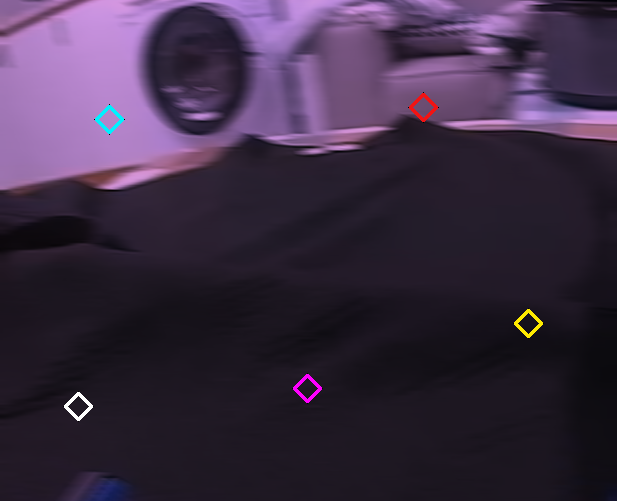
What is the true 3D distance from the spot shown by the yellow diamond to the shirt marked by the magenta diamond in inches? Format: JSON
{"result_in": 4.2}
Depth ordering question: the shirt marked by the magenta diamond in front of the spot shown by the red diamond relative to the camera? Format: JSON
{"result": true}
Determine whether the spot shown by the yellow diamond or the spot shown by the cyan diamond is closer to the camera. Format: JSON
{"result": "spot shown by the yellow diamond"}
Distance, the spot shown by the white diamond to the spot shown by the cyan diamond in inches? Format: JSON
{"result_in": 100.8}
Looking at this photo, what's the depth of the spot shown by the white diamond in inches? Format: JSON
{"result_in": 10.6}
